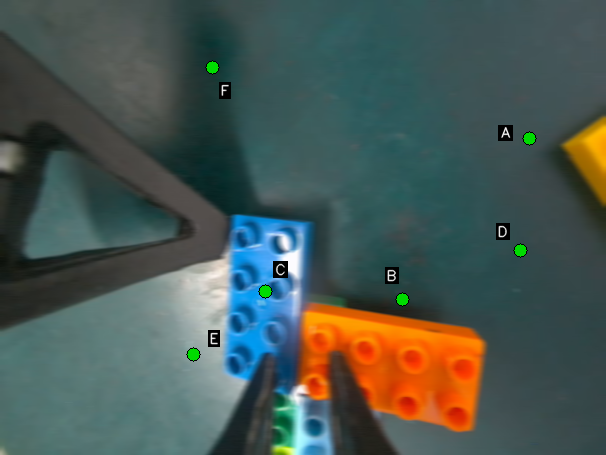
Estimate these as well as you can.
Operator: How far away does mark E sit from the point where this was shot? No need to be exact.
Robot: The depth is 13 cm.
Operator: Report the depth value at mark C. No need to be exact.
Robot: Maybe 10 cm.
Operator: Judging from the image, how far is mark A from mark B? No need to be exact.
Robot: Close to 8 cm.
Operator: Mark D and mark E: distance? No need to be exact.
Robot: Approximately 16 cm.
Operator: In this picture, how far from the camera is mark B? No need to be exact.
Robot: It's 12 cm away.
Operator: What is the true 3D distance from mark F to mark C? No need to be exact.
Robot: ~10 cm
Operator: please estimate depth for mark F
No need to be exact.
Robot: Roughly 12 cm.
